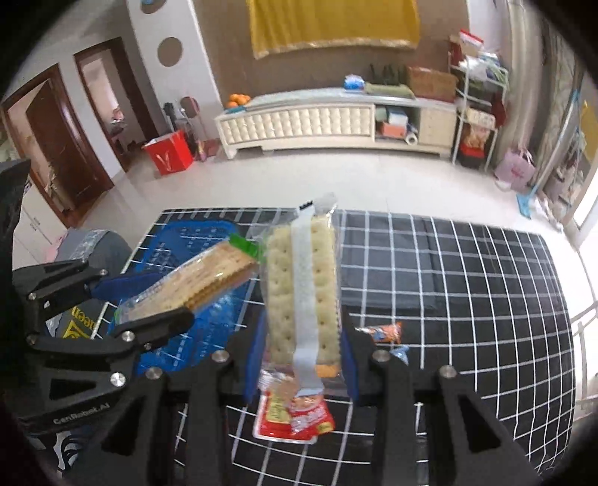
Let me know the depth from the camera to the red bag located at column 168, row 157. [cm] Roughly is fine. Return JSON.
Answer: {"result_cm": 168}
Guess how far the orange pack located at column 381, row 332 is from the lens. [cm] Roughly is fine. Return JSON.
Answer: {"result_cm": 31}
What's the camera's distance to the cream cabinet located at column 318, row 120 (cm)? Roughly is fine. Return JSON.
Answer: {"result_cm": 136}
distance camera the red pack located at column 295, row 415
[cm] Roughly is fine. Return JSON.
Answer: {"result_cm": 25}
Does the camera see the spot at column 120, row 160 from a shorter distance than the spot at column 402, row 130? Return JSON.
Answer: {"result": false}
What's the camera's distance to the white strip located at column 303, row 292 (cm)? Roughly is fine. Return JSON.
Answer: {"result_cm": 11}
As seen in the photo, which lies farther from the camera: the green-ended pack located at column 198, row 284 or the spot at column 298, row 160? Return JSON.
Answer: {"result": "spot at column 298, row 160"}
